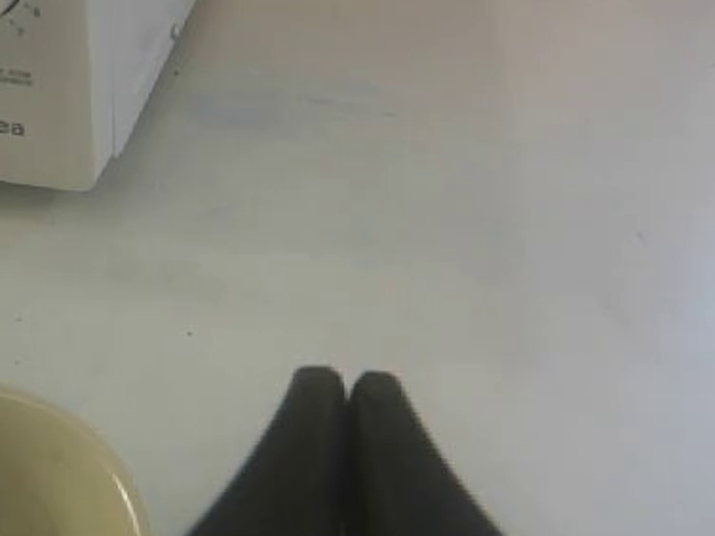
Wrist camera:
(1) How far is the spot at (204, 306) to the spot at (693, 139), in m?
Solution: Approximately 0.285 m.
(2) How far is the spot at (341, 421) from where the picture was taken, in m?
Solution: Approximately 0.100 m.
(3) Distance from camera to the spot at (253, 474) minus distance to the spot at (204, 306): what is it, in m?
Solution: Approximately -0.270 m.
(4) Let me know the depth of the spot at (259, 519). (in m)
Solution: Approximately 0.081 m.
